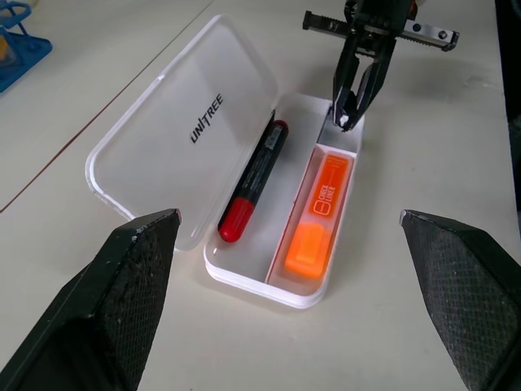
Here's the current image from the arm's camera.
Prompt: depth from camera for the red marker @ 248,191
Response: Around 0.248 meters.

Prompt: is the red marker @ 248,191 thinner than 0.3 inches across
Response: no

